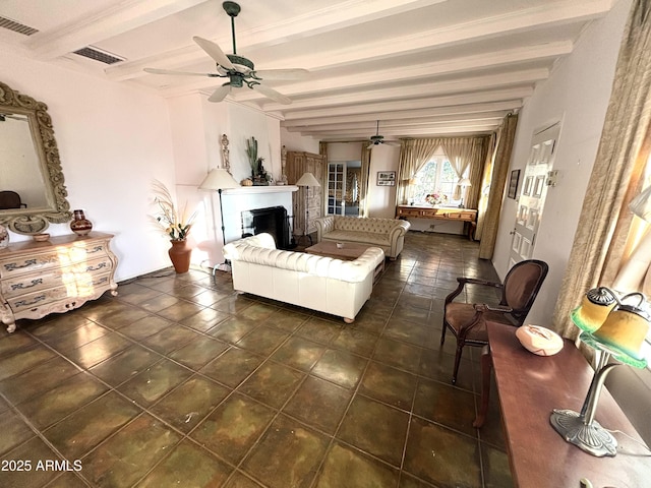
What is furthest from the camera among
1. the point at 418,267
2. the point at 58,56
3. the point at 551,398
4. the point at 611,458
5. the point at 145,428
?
the point at 418,267

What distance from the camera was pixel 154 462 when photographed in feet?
4.75

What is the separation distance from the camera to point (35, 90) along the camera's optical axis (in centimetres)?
286

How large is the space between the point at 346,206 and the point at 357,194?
0.63 metres

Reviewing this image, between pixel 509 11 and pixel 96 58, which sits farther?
pixel 96 58

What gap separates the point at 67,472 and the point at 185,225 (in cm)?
344

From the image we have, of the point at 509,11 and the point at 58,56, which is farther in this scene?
the point at 58,56

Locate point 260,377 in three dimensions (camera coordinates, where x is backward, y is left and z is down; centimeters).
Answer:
(-207, 52, 107)

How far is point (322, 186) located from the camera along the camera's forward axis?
8.33 m

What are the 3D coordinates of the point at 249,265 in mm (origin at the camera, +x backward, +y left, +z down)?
(-3168, 930, 269)

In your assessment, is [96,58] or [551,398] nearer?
[551,398]

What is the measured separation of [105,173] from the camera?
11.6ft

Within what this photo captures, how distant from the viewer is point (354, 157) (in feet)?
26.6

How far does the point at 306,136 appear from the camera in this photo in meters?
7.48

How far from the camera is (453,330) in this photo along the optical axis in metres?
2.08

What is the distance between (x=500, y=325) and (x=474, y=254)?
4.50m

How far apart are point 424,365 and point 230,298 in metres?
2.41

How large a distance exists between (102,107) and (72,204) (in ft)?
4.40

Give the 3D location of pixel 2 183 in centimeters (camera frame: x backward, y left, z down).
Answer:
(-272, 340, -64)

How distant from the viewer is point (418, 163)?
734 cm

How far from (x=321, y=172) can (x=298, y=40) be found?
5.54 metres

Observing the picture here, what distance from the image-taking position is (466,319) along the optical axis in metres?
2.11

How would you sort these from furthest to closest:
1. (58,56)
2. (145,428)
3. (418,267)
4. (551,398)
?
(418,267), (58,56), (145,428), (551,398)
